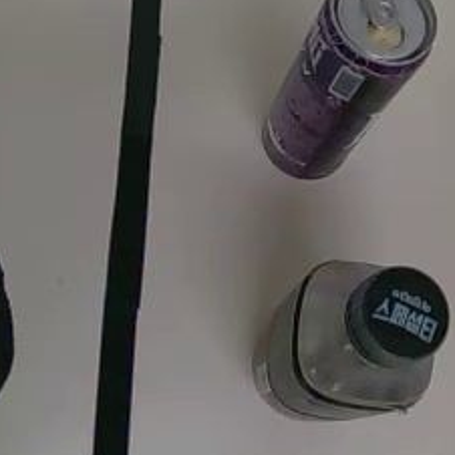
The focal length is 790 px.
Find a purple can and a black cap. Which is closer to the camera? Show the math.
Purple can: pixel (371, 35), depth: about 37.7 cm
Black cap: pixel (399, 313), depth: about 31.8 cm
Compare the depths: 31.8 < 37.7
Closer: black cap
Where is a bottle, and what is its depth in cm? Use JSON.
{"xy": [349, 343], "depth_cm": 33.0}
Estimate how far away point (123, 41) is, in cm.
50.2
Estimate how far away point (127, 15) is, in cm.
50.8
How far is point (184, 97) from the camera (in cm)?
50.2
